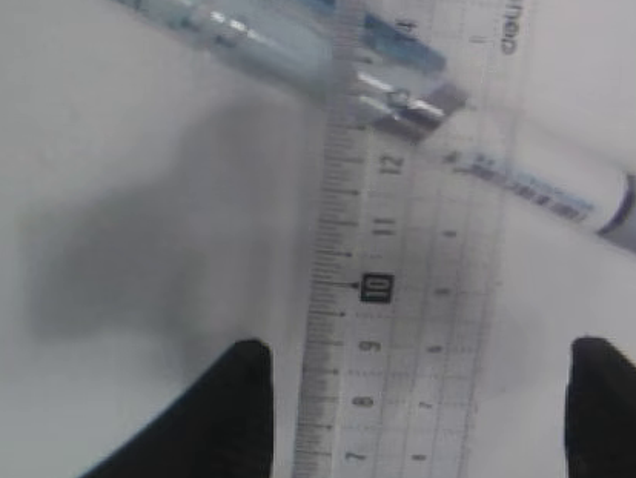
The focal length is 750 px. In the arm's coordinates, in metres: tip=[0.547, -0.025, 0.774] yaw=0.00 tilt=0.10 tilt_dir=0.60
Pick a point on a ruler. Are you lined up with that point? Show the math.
Ruler: at (415, 251)
Where the gripper would land: (416, 359)
Offset right in the image ≈ 0.000 m
Offset up in the image ≈ 0.020 m
Image right, in the arm's axes = (cos(yaw), sin(yaw)) = (cos(0.00), sin(0.00)) = (1.000, 0.000)
Image up, in the arm's axes = (-sin(yaw), cos(yaw)) = (0.000, 1.000)
Move = offset right × image right + offset up × image up = 0.000 × (1.000, 0.000) + 0.020 × (0.000, 1.000) = (0.000, 0.020) m
Goal = tip + move = (0.547, -0.025) + (0.000, 0.020) = (0.547, -0.005) m
Length of the move = √(0.000² + 0.020²) = 0.02000 m
Lined up (within 0.02 m)? 0.02000 ≥ 0.02, so no
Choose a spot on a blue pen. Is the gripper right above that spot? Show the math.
Blue pen: at (438, 128)
Where the gripper would land: (416, 359)
Offset right in the image ≈ 0.003 m
Offset up in the image ≈ 0.041 m
Image right, in the arm's axes = (cos(yaw), sin(yaw)) = (cos(0.00), sin(0.00)) = (1.000, 0.000)
Image up, in the arm's axes = (-sin(yaw), cos(yaw)) = (0.000, 1.000)
Move = offset right × image right + offset up × image up = 0.003 × (1.000, 0.000) + 0.041 × (0.000, 1.000) = (0.003, 0.041) m
Goal = tip + move = (0.547, -0.025) + (0.003, 0.041) = (0.550, 0.016) m
Length of the move = √(0.003² + 0.041²) = 0.041 m
Lined up (within 0.02 m)? 0.041 ≥ 0.02, so no
